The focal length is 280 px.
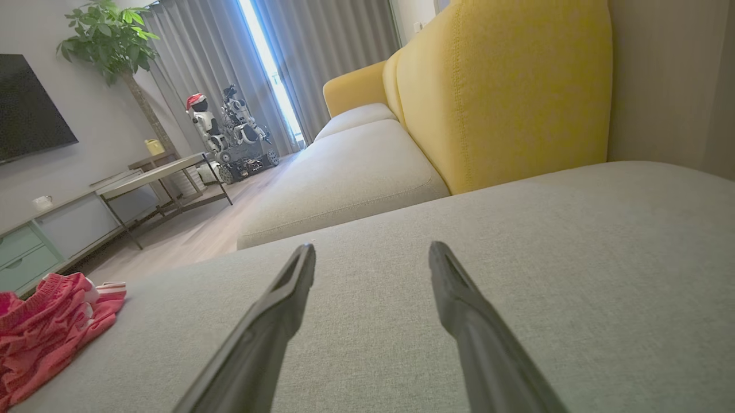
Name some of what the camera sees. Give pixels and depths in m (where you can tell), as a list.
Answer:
- garment (46, 332)
- low table (155, 177): 1.979 m

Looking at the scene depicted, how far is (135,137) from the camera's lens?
2911 mm

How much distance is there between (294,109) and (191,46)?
1.38m

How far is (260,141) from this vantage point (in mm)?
3350

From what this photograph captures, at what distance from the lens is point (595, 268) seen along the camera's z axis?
0.24 m

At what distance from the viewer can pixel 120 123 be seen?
9.110ft

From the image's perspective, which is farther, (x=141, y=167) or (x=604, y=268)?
(x=141, y=167)

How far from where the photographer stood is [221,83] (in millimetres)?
3476

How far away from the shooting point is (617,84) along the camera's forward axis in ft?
1.63

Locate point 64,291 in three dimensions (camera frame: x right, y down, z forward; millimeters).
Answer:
(-438, 90, 387)

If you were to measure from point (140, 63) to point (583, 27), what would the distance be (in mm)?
3784

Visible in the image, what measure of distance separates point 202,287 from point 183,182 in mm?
3232

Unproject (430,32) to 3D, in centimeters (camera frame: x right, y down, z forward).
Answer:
(14.2, -44.8, 63.2)

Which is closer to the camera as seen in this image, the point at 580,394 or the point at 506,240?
the point at 580,394

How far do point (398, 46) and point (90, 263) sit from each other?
3.68 meters

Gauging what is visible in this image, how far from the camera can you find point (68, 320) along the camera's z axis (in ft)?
1.25

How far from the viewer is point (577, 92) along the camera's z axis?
1.637 feet
